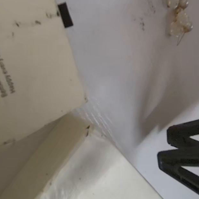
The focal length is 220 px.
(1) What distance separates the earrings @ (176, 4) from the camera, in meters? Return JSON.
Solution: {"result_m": 0.176}
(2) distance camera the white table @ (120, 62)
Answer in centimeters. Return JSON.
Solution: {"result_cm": 15.8}
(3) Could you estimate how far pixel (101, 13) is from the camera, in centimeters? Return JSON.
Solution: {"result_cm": 14.4}
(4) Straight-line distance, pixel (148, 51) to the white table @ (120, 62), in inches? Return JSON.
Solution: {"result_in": 1.1}
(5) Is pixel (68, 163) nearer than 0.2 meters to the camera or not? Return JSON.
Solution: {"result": true}
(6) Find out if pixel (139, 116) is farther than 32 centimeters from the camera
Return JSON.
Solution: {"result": false}
